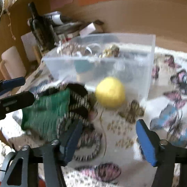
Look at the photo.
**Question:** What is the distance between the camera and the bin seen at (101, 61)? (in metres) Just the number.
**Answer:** 0.166

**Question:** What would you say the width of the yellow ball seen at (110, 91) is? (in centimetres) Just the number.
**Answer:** 4.7

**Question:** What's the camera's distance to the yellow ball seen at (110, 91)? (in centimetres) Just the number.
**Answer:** 16.0

